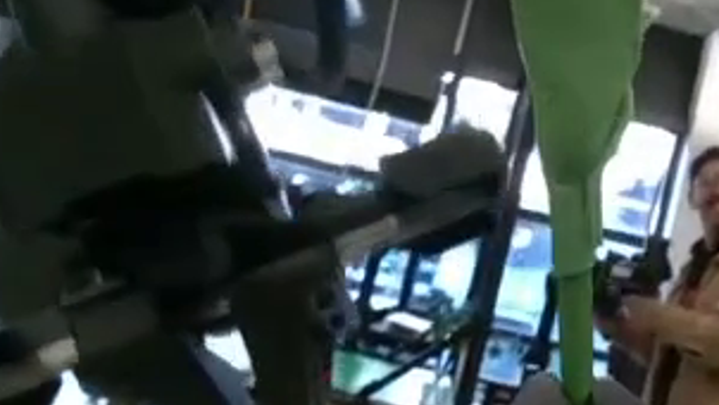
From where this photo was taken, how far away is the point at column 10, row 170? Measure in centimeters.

~17.8 centimeters.

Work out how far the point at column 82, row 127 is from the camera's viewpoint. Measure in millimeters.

~176 millimeters.

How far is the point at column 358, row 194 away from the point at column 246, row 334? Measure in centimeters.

~5.0 centimeters.

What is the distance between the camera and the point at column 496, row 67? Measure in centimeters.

~470.9 centimeters.

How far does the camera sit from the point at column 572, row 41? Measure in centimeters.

~9.2 centimeters.

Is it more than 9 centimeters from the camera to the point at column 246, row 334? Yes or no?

Yes.

